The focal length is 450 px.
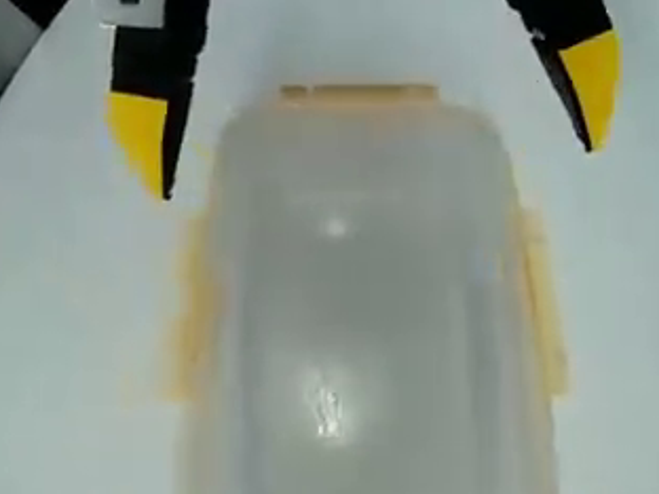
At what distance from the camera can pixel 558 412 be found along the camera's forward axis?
0.585 ft

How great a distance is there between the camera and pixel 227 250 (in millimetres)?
225

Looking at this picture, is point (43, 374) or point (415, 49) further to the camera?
point (415, 49)

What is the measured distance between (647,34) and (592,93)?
1.215ft

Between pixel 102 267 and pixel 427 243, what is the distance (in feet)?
0.574

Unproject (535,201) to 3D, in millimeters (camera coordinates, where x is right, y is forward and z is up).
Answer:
(114, 233, 29)

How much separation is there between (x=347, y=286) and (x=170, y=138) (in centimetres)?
11.2

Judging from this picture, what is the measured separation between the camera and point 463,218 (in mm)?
229

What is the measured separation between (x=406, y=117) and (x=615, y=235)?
14.3 cm

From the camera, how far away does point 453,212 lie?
0.231 meters

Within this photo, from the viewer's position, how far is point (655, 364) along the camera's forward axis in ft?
0.609

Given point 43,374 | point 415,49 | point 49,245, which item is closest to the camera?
point 43,374

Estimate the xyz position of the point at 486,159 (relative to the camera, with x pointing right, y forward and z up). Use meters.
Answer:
(0.090, 0.248, 0.054)

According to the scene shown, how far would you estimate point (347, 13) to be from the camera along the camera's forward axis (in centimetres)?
32.4

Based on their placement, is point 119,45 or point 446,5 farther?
point 446,5

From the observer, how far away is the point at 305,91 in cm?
27.8

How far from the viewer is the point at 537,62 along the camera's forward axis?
29.5cm
